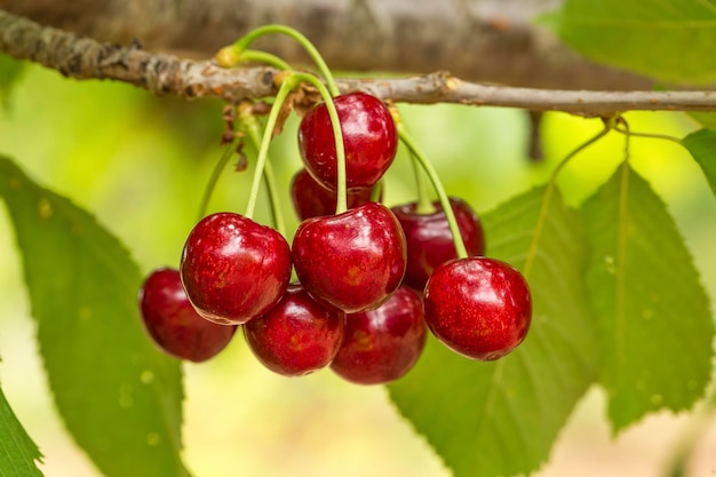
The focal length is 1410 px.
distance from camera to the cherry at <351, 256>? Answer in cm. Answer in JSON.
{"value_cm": 28.6}
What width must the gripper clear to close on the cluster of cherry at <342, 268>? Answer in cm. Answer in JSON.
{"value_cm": 7.8}
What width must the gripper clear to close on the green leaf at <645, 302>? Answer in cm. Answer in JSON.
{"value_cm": 3.0}
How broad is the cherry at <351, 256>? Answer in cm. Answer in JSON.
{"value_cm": 2.3}
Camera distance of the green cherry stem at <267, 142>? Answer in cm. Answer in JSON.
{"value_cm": 29.9}
